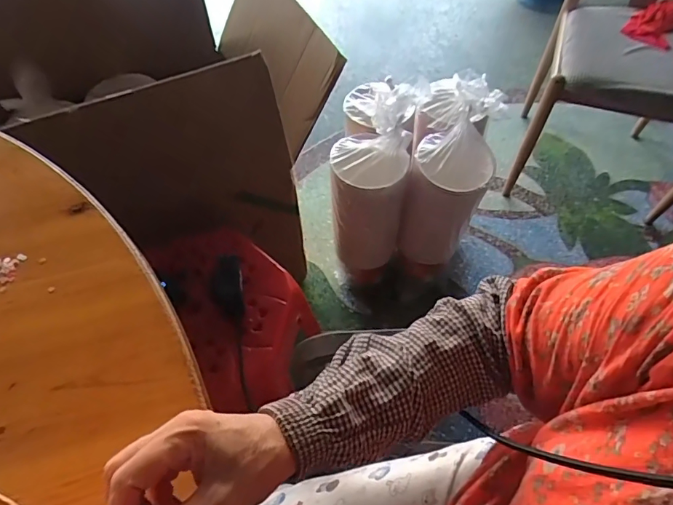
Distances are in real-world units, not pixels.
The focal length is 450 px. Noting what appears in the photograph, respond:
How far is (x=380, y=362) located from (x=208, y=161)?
666 millimetres

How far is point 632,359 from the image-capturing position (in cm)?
24.5

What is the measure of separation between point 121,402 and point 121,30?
3.168 feet

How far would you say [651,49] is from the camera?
1090mm

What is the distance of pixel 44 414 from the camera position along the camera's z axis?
366mm

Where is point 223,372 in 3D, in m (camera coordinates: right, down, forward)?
(-0.165, 0.177, 0.673)

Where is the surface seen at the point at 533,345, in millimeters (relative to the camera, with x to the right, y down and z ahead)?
(147, 69, 333)

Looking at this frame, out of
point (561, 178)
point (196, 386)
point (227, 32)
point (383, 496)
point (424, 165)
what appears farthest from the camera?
point (561, 178)

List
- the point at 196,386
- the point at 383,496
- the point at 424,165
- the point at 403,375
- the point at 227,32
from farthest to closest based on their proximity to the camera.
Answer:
the point at 227,32 → the point at 424,165 → the point at 383,496 → the point at 196,386 → the point at 403,375

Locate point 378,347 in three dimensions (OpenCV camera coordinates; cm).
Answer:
(3.5, 7.7, 36.7)

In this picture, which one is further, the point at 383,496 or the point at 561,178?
the point at 561,178

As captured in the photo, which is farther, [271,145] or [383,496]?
[271,145]

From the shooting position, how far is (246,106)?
0.776m

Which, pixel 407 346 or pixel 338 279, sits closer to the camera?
pixel 407 346

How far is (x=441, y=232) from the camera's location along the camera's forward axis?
104.2 centimetres

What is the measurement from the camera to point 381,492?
1.665 feet

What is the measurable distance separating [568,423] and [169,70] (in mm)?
1135

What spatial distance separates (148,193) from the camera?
0.967 m

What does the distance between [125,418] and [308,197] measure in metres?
1.150

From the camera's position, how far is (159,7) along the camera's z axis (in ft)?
3.312

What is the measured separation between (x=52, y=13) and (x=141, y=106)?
1.265 ft

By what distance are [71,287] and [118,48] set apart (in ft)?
2.789

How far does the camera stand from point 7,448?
35.3cm
